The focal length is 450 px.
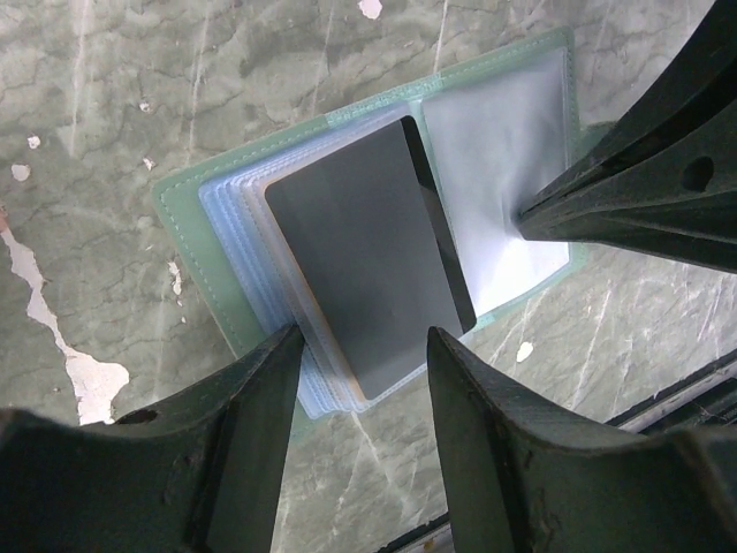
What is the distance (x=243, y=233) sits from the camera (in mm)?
144

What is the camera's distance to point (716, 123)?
10.3 centimetres

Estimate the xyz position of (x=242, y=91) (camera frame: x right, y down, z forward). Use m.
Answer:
(-0.037, -0.056, 0.134)

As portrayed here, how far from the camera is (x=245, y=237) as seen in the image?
0.145 m

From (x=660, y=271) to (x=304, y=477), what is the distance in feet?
0.697

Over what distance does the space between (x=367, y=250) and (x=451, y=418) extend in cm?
6.5

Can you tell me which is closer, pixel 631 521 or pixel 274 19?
pixel 631 521

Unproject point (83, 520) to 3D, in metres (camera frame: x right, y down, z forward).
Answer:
(-0.026, 0.022, 0.041)

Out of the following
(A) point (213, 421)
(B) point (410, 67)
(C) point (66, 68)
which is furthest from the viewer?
(B) point (410, 67)

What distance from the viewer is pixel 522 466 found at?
0.208 ft

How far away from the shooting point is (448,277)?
17.0cm

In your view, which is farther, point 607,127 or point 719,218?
point 607,127

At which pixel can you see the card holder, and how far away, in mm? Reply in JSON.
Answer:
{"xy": [184, 230], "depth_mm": 138}

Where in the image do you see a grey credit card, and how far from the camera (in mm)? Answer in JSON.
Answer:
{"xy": [369, 271], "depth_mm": 154}

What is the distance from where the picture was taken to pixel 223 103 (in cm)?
13.3

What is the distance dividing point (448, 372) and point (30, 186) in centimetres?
12.1

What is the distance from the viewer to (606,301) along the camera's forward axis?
23.1 centimetres

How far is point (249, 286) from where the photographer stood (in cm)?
14.9

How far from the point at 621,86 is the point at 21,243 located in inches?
9.07
